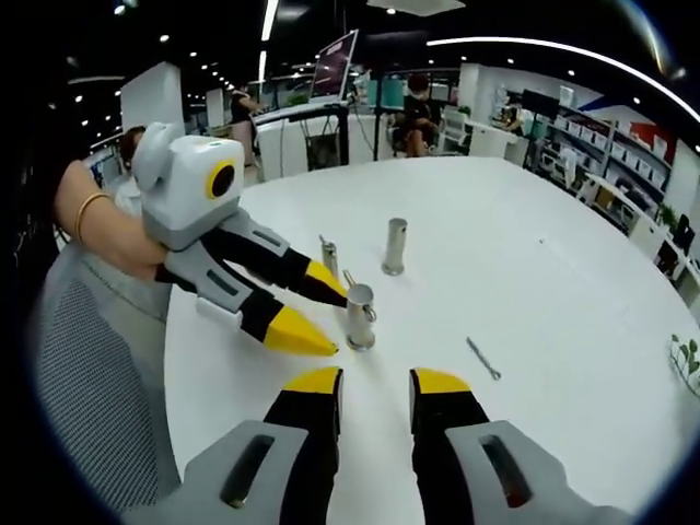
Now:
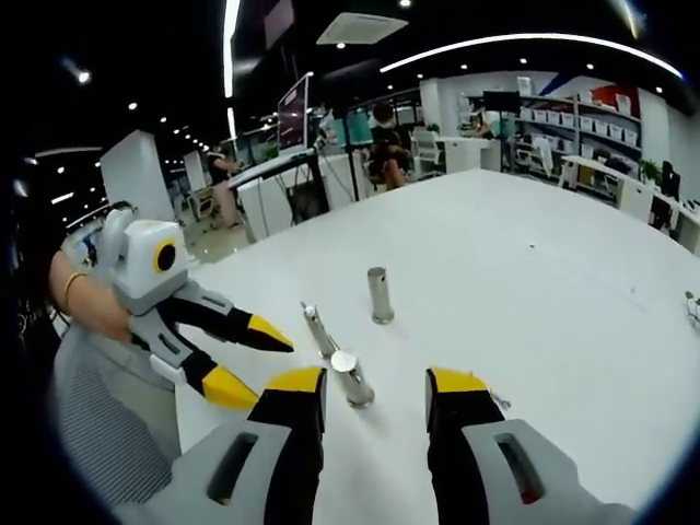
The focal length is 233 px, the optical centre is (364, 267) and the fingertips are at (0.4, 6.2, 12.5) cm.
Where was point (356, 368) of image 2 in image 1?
[369, 303]
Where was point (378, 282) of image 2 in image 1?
[398, 232]
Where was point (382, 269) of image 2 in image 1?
[404, 221]
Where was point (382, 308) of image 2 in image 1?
[394, 260]
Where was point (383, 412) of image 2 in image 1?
[380, 359]
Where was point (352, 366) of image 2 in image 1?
[366, 301]
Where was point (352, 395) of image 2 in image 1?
[354, 335]
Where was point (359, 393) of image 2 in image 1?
[361, 334]
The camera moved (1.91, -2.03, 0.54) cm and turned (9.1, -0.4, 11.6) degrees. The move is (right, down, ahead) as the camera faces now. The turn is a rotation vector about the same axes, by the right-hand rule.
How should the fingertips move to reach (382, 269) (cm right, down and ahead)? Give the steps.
In image 1: (404, 221)
Lens distortion: too large to triangulate
Depth by eye ~ 23.7 cm
Right of the camera = (x - centre x) * depth / focal length = (382 - 364) * 23.7 / 233 = 1.8 cm
Down from the camera = (y - centre y) * depth / focal length = (269 - 267) * 23.7 / 233 = 0.2 cm
Offset = (right, down, depth) - fingertips = (1.8, 0.2, 23.7) - (0.4, 6.2, 12.5) = (1.4, -6.0, 11.2) cm
If I closed now, would that point be between the fingertips? no
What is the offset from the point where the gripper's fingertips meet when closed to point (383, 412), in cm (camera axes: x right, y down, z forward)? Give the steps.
In image 1: (380, 359)
Lens distortion: large, but it has little effect on this depth
Corrected for the turn = (380, 359) rotated by (-9.1, 0.4, -11.6) degrees = (407, 399)
Shift in x = 407 - 383 = 24 px
Pixels from centre = 407 - 364 = 43 px
Depth = (focal length * move right - pixels from centre * move ahead) / shift = (233 * 1.91 - 43 * 0.54) / 24 = (445.03 - 23.22) / 24 = 421.81 / 24 = 17.6 cm
Right of the camera ~ 1.7 cm
Down from the camera ~ 12.9 cm
Offset = (right, down, depth) - fingertips = (1.7, 12.9, 17.6) - (0.4, 6.2, 12.5) = (1.3, 6.7, 5.1) cm
If I closed now, would that point be between the fingertips? no
